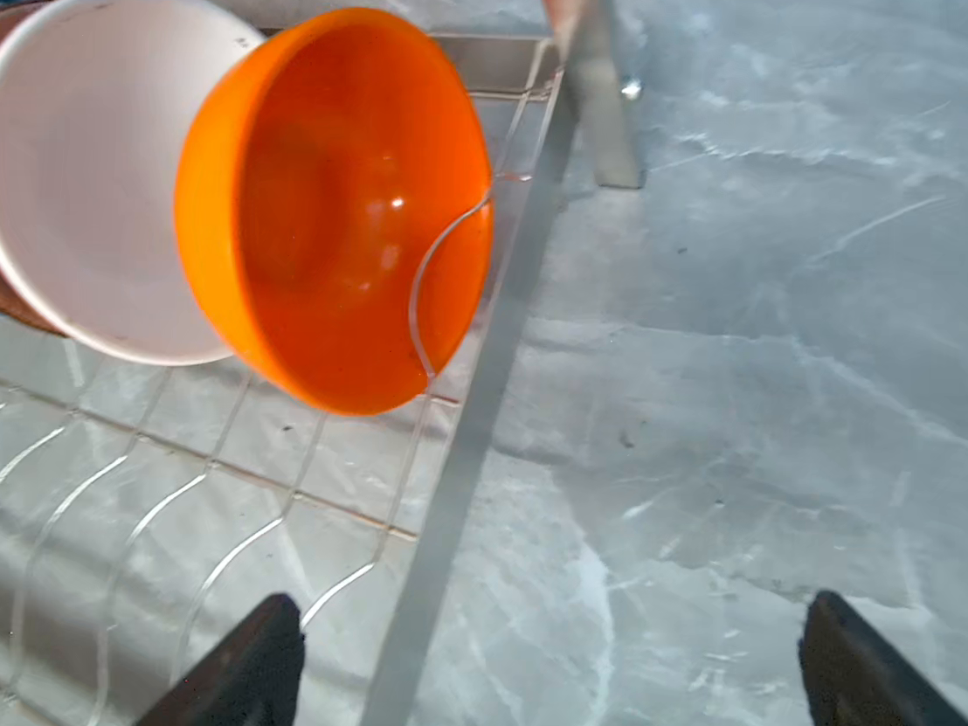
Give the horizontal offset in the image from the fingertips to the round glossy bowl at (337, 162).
7.8 cm to the left.
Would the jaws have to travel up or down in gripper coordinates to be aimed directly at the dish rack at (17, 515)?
Down.
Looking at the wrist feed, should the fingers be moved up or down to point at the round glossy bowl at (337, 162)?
Up.
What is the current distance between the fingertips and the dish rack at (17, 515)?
30.8 cm.
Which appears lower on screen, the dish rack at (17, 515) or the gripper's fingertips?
The gripper's fingertips.
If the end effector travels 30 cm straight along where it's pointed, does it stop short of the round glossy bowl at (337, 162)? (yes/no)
No.
